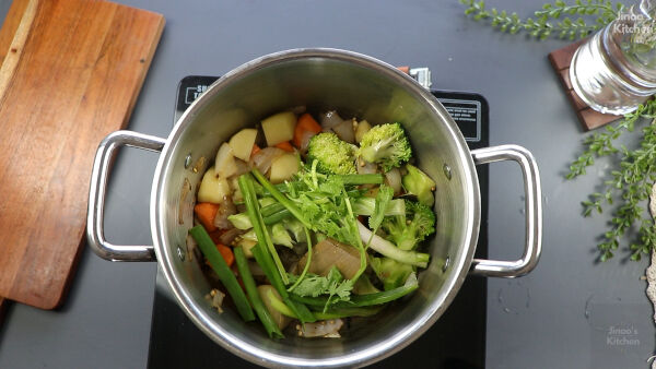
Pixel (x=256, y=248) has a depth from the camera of 55.8 centimetres.
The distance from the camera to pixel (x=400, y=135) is 57.8 centimetres.
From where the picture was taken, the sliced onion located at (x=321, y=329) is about 56.9 centimetres away.
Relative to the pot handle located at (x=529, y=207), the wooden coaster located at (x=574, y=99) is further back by 18.0 centimetres.
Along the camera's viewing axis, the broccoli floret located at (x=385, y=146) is 57.3 centimetres out.
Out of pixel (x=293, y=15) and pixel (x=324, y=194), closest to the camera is pixel (x=324, y=194).
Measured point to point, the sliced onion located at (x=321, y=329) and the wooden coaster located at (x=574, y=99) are 33.6 centimetres apart.
